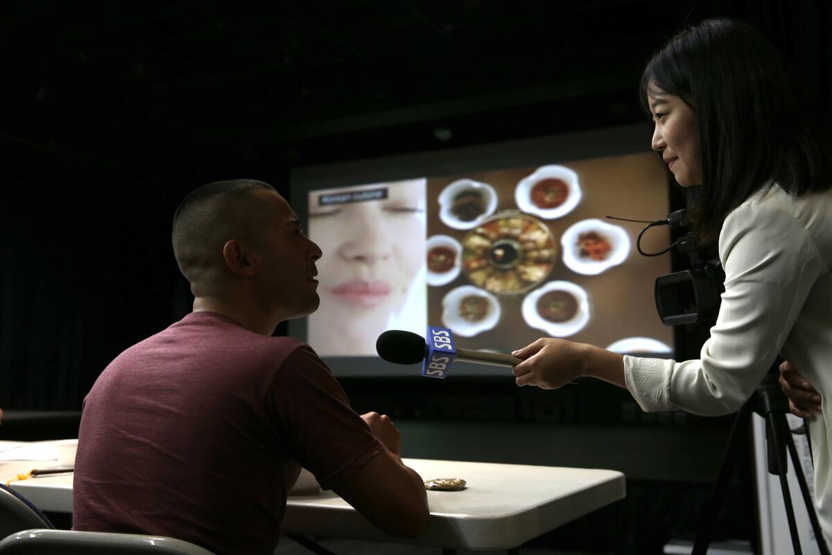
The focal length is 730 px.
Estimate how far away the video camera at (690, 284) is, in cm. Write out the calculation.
Edges: (671, 212), (706, 324)
Actual size: about 24.9 cm
Size in the image = sqrt((706 - 671)^2 + (324 - 212)^2) = 117 px
Distance = focal length * actual size / size in the image = 730 * 24.9 / 117 = 155.4 cm
